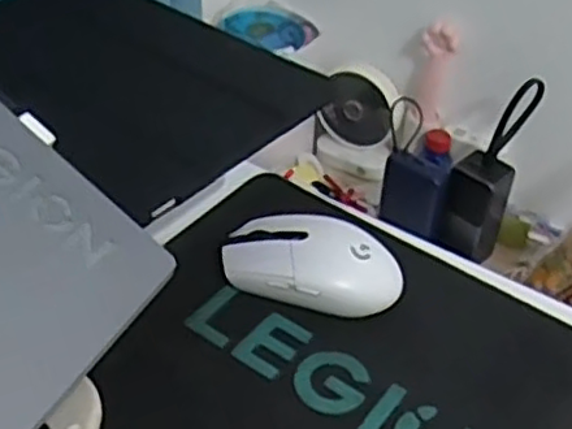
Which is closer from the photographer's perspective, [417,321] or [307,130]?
[417,321]

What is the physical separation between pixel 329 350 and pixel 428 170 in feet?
1.31

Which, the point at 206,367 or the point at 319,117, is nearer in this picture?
the point at 206,367

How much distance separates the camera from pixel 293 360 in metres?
0.46

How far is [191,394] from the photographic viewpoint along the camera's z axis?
440mm

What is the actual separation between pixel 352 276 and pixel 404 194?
1.275 ft

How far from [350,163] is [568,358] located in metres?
0.56

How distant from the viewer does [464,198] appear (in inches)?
33.23

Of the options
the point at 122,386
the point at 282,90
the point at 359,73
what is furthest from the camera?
the point at 359,73

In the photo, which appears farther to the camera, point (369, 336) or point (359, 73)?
point (359, 73)

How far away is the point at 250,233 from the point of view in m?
0.50

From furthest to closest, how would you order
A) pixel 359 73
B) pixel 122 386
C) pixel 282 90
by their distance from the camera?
pixel 359 73 → pixel 282 90 → pixel 122 386

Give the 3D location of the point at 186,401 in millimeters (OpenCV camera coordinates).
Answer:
(-54, 102, 436)

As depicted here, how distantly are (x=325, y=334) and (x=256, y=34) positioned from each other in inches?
22.87

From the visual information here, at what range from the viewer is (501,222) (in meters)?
0.90

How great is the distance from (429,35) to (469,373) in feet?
1.69

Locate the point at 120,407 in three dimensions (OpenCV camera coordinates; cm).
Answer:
(-8.9, 10.4, 43.0)

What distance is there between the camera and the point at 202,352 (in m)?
0.46

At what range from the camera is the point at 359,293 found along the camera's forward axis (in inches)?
18.47

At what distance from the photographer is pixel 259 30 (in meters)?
0.97

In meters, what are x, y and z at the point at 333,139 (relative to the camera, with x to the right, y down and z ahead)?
(0.061, -0.096, 1.012)

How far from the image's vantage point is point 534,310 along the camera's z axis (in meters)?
0.50

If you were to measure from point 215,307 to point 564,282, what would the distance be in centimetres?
38.9
